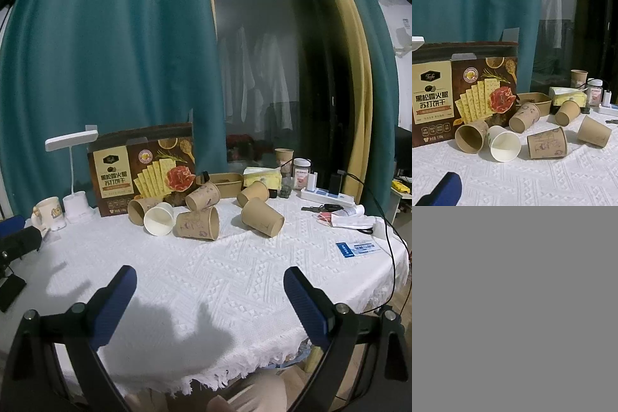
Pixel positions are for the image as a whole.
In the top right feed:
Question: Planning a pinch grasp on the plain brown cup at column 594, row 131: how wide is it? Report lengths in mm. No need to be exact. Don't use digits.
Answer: Eighty-five millimetres.

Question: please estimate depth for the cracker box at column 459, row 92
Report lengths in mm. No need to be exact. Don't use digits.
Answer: Four hundred sixty-two millimetres.

